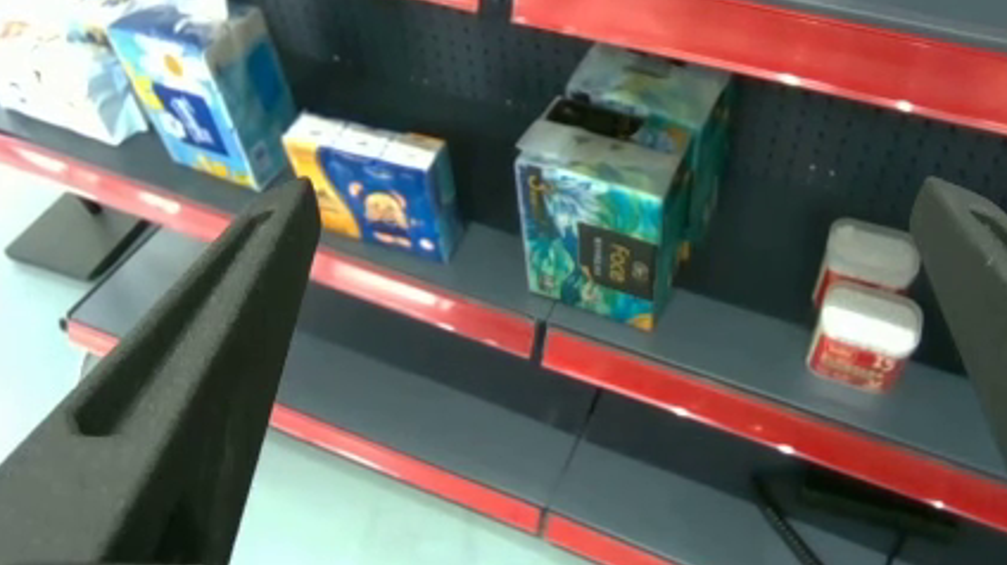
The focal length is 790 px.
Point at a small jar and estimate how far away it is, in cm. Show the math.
Pixel: (865, 340)
Edge pixels: (852, 386), (880, 290)
Apparent span = sqrt((880 - 852)^2 + (386 - 290)^2) = 100 px
Real span ≈ 8.9 cm
Distance = focal length * real span / apparent span = 790 * 8.9 / 100 = 70.3 cm
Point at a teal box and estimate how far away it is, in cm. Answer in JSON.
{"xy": [200, 65], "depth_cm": 73.3}
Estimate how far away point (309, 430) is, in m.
1.02
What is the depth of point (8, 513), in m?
0.07
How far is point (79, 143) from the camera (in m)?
0.90
